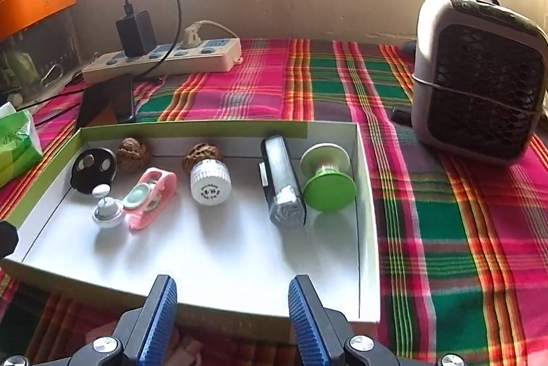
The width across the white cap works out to 0.03m.
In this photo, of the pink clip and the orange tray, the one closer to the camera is the pink clip.
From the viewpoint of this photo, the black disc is 0.24m away.
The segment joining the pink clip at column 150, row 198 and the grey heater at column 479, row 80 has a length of 0.26m.
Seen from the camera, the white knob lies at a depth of 0.21m.
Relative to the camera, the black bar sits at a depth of 0.19m.
